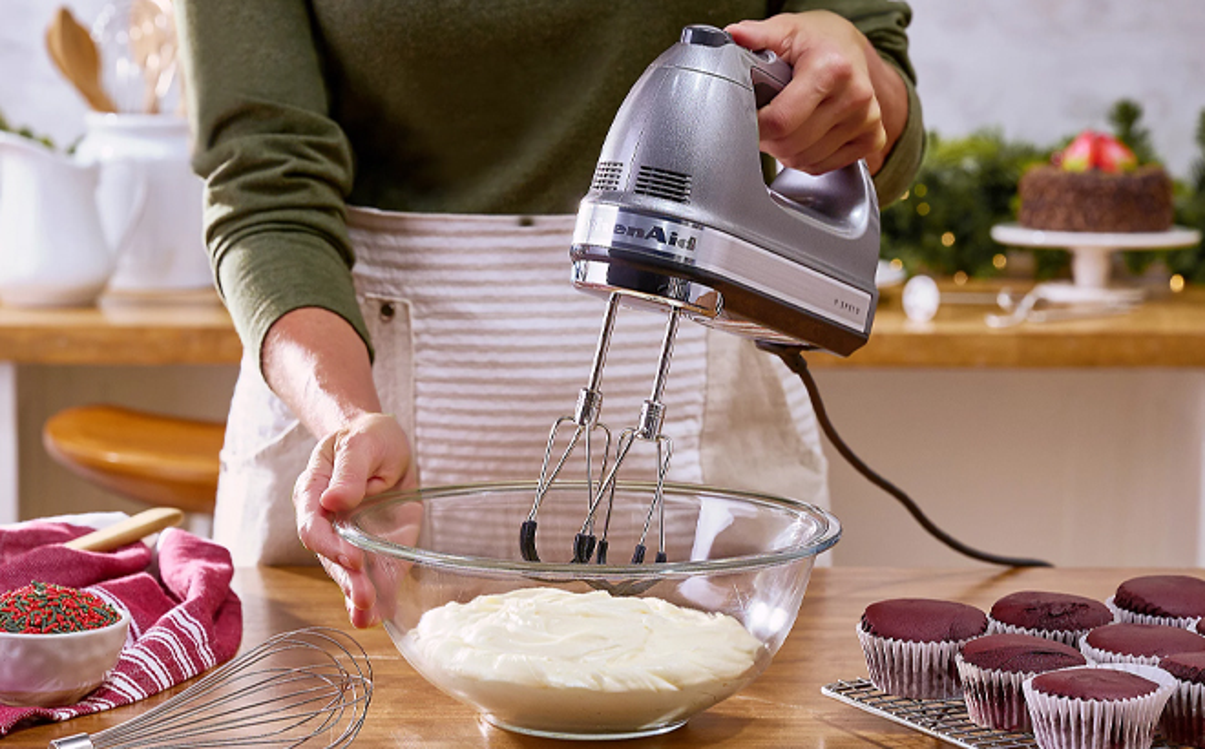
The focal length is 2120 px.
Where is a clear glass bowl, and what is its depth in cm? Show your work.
Position in the image: (486, 559)
Edge pixels: (377, 592), (804, 589)
Apparent span = sqrt((804 - 377)**2 + (592 - 589)**2) = 427 px
True span ~ 24.5 cm
Depth = focal length * true span / apparent span = 2120 * 24.5 / 427 = 121.6 cm
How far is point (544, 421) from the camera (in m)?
1.61
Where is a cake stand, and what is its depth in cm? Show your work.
Position in the image: (1092, 254)
Edge pixels: (992, 238), (1200, 240)
Apparent span = sqrt((1200 - 992)**2 + (240 - 238)**2) = 208 px
True span ~ 23.8 cm
Depth = focal length * true span / apparent span = 2120 * 23.8 / 208 = 242.6 cm
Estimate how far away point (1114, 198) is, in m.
2.39
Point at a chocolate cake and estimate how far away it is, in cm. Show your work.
Position in the image: (1096, 200)
Edge pixels: (1021, 200), (1171, 201)
Apparent span = sqrt((1171 - 1021)**2 + (201 - 200)**2) = 150 px
True span ~ 16.9 cm
Depth = focal length * true span / apparent span = 2120 * 16.9 / 150 = 238.9 cm
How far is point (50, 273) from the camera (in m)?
2.23
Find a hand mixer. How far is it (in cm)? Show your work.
Position in the image: (712, 260)
Edge pixels: (665, 559), (731, 37)
Apparent span = sqrt((731 - 665)**2 + (559 - 37)**2) = 526 px
True span ~ 29.7 cm
Depth = focal length * true span / apparent span = 2120 * 29.7 / 526 = 119.7 cm
